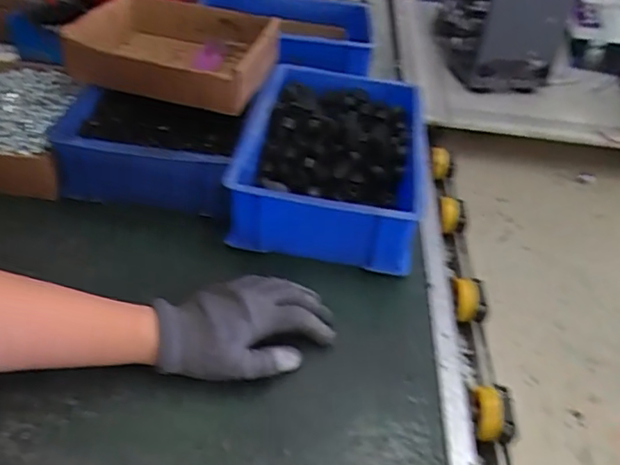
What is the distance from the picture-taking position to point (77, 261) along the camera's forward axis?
1.846 ft

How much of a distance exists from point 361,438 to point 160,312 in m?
0.194

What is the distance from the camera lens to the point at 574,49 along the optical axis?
1.120 m

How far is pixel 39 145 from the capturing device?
580 millimetres

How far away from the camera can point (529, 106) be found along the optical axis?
39.10 inches

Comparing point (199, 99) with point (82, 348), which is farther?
point (199, 99)

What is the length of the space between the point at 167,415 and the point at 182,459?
0.041 m

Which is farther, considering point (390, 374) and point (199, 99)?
point (199, 99)

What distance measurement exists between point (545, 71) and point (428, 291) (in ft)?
1.936

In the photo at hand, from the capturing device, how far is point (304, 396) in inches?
18.14

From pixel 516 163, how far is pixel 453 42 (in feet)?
1.015

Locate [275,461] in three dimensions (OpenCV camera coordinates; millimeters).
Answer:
(-26, 174, 411)

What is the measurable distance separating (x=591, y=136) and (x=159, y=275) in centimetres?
72.0

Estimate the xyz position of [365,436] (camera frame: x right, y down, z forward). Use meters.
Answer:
(0.045, 0.163, 0.430)

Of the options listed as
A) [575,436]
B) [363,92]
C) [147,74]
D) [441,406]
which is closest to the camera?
[441,406]

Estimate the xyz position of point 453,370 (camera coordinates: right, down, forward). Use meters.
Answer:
(0.131, 0.126, 0.490)

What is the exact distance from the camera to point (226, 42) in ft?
2.384

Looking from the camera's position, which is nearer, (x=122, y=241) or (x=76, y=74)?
(x=122, y=241)

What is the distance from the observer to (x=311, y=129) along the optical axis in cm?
67.3

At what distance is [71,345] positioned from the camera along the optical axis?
16.17 inches

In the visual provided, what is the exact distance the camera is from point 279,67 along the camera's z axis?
2.375ft

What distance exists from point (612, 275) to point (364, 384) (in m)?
0.475

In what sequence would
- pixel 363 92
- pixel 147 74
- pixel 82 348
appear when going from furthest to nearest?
pixel 363 92 > pixel 147 74 > pixel 82 348
